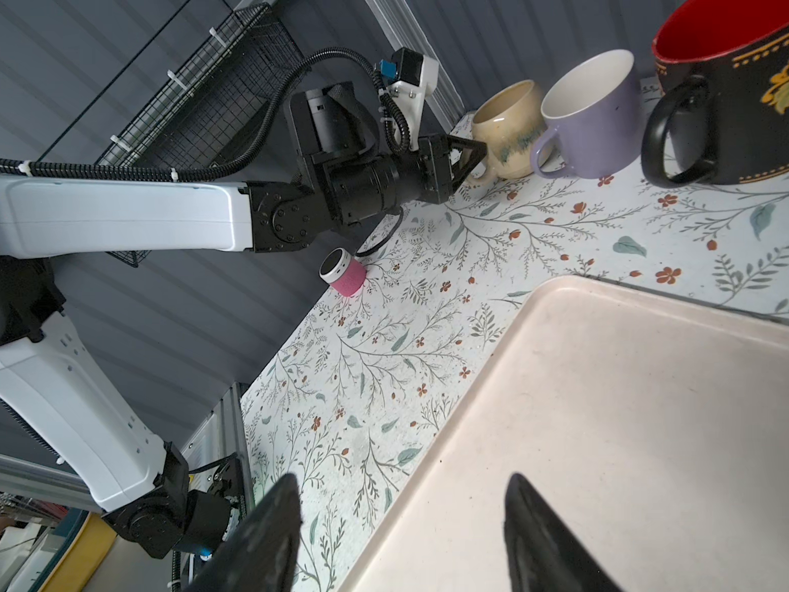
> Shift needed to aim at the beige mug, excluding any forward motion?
right: 117 mm, then up: 81 mm
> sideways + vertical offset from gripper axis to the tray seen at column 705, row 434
right: 183 mm, then down: 75 mm
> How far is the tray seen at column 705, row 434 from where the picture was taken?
about 209 mm
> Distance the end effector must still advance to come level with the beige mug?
about 375 mm
